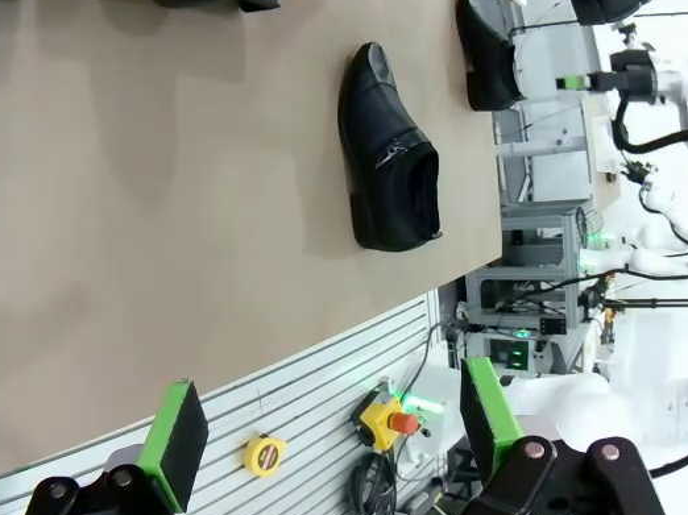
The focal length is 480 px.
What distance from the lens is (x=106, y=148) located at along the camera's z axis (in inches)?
13.73

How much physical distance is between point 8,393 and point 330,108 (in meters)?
0.462

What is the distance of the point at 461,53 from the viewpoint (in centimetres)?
86.7

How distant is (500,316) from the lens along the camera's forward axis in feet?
9.153

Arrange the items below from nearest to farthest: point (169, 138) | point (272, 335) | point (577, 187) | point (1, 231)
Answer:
point (1, 231) → point (169, 138) → point (272, 335) → point (577, 187)

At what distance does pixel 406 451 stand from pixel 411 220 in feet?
1.903

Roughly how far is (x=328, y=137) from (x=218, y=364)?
0.294 metres

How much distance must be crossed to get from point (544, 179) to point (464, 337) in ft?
6.581

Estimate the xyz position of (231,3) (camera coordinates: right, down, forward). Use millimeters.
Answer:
(-115, -264, 440)

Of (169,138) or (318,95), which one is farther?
(318,95)

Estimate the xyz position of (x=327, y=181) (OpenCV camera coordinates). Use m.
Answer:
(-0.019, -0.091, 0.565)

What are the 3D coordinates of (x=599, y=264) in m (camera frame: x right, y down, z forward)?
(1.479, 0.045, 2.515)

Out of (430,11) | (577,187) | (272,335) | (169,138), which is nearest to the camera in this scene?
(169,138)

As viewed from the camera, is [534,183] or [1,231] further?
[534,183]

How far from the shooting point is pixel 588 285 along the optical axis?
246.3cm

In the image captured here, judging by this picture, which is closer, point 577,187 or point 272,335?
point 272,335

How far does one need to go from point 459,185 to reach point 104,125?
639 millimetres

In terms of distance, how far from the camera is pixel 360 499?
0.796 meters

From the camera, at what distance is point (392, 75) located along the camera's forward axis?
60.9 centimetres

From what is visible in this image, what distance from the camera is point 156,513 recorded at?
0.088 metres

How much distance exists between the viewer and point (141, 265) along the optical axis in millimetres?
379

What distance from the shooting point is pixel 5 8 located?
0.869ft

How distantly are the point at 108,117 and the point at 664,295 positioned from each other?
3.654 m
